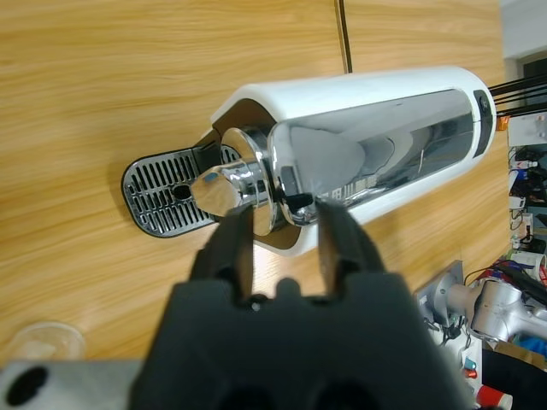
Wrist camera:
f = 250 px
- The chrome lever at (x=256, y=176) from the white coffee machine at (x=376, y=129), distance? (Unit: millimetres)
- 71 mm.
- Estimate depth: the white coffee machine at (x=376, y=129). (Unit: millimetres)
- 140 mm.
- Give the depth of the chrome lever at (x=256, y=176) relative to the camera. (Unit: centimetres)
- 13.4 cm.
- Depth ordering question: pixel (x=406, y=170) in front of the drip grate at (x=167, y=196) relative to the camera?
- Yes.
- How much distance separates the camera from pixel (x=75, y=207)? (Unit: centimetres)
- 24.3 cm.
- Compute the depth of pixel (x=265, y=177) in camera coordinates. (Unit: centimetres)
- 13.5 cm.
